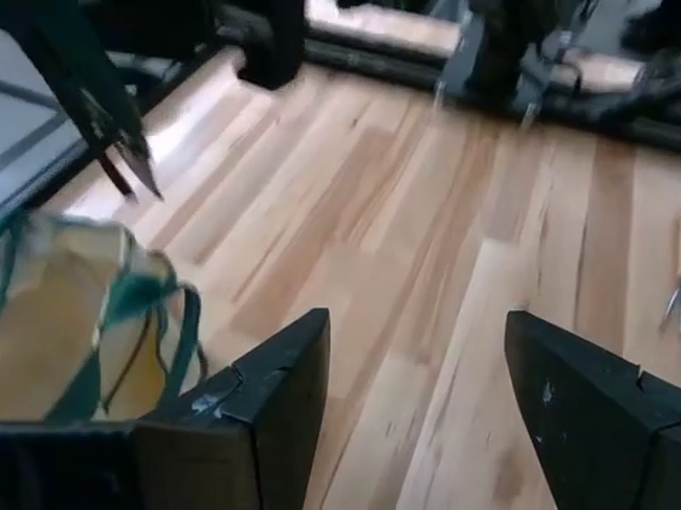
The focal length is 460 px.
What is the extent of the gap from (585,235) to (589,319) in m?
0.096

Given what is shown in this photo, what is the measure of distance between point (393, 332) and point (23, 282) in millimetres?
245

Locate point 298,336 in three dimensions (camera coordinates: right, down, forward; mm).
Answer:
(-8, 16, 89)

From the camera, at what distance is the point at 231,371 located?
75 millimetres

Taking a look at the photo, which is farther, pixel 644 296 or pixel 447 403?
pixel 644 296

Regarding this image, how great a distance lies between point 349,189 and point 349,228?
0.054m

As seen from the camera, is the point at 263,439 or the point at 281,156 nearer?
the point at 263,439

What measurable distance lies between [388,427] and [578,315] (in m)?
0.189

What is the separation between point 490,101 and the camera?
532 millimetres

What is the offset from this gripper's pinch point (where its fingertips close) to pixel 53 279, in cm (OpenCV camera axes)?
(-16.4, -0.7, 13.5)

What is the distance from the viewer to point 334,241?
16.97 inches

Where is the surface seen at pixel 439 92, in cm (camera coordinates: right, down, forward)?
(12.0, -19.7, 55.0)

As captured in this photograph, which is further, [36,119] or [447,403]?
[36,119]

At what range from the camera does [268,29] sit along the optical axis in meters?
0.239

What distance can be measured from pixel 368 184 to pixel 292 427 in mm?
413

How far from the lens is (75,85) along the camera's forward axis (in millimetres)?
229

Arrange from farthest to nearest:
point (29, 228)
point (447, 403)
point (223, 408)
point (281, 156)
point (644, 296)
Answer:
point (281, 156) > point (644, 296) > point (447, 403) > point (29, 228) > point (223, 408)

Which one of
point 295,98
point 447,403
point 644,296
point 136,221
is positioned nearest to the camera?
point 447,403

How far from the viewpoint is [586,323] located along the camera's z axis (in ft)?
1.209

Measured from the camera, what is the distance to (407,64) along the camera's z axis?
593mm

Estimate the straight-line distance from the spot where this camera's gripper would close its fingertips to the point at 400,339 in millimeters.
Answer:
265

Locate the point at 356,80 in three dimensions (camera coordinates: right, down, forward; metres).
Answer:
(0.022, -0.226, 0.595)

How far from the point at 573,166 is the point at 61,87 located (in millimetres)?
469

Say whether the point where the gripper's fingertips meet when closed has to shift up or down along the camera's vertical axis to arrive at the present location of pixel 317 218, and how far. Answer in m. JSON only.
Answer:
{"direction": "up", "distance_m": 0.055}

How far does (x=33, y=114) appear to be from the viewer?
211.4 cm

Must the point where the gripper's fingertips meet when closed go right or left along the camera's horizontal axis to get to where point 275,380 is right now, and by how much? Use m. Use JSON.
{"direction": "left", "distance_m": 0.028}

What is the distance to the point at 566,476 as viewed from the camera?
0.247 ft
